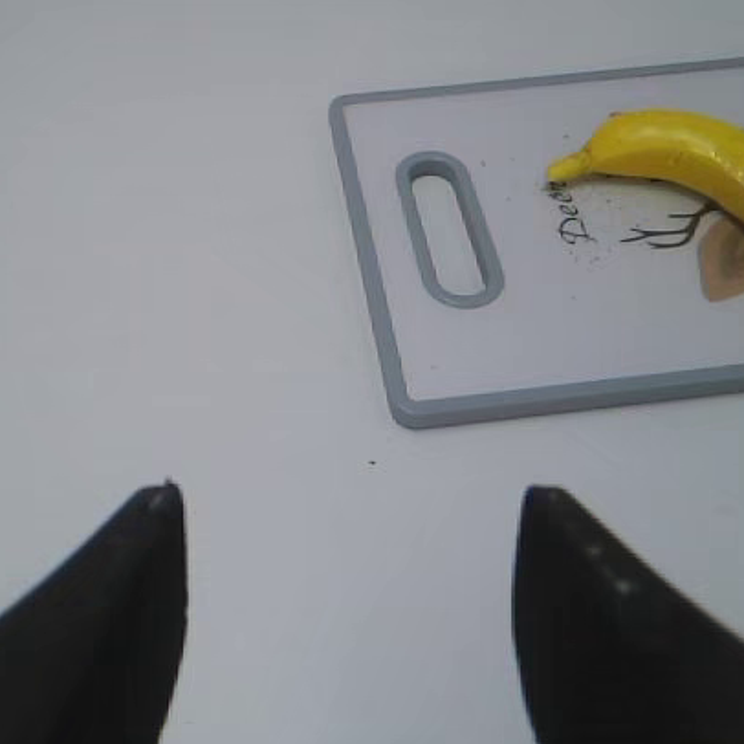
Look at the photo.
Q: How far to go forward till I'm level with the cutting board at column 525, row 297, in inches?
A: Estimated 12 in.
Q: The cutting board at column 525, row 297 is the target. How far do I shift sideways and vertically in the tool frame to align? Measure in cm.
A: Move the gripper 9 cm to the right and 7 cm down.
